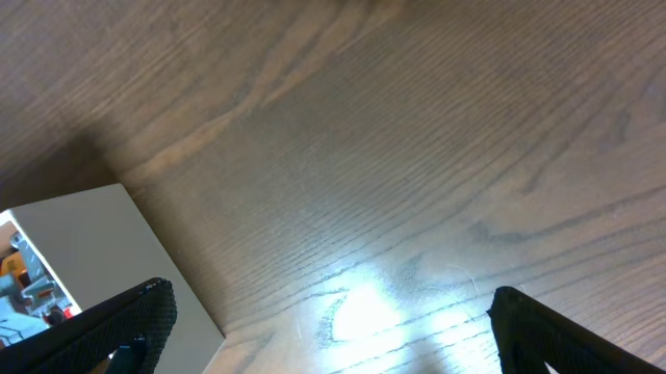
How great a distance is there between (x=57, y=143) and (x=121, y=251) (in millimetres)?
137

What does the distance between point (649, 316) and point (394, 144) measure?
25.5 centimetres

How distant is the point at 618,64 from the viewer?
0.250m

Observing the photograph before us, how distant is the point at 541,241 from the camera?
279 mm

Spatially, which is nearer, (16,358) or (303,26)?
(16,358)

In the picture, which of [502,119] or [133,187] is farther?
[133,187]

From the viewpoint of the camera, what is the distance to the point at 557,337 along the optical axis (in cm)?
6.8

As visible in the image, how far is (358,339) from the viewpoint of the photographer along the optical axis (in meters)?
0.315

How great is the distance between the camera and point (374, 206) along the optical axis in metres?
0.292

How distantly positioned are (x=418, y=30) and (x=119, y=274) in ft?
0.998

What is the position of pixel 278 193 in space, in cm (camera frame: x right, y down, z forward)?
(-4.6, 0.7, 30.1)

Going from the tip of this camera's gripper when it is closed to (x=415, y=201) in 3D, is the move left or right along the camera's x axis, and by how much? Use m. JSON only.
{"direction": "right", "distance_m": 0.073}

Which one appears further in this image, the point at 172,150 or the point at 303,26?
the point at 172,150

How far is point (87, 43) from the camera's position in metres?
0.299

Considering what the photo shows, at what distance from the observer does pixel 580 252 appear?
0.277 meters

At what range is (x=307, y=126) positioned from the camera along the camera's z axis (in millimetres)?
288

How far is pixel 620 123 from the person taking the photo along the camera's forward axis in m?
0.257

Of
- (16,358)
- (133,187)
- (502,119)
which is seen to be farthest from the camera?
(133,187)

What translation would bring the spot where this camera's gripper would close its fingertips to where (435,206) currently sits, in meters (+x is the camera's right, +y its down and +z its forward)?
(0.090, -0.017, 0.191)

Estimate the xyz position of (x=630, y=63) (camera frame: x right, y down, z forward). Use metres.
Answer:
(0.224, -0.091, 0.249)

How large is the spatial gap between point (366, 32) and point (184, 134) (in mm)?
180

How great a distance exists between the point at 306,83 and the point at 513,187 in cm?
19.1

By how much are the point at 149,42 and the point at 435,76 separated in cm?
24.6

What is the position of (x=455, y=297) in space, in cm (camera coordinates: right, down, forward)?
(11.1, 9.9, 29.7)

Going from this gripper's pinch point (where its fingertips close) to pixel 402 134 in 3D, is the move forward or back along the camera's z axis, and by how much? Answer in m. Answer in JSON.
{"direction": "forward", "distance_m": 0.184}

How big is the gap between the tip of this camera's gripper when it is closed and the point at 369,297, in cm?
22.6

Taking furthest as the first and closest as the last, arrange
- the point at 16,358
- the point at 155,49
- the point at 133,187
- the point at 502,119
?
the point at 133,187
the point at 155,49
the point at 502,119
the point at 16,358
